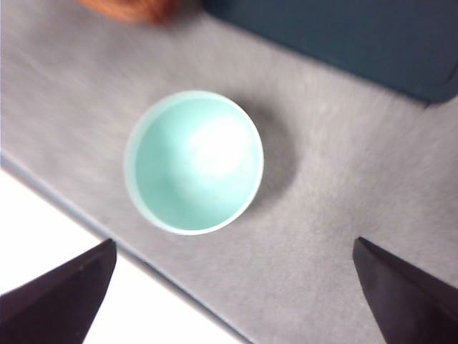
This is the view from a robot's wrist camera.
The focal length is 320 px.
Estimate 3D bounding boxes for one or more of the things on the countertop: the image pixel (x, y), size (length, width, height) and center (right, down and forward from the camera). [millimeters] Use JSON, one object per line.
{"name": "mint green bowl", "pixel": [194, 161], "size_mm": [120, 115, 55], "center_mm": [-30, -5, 301]}

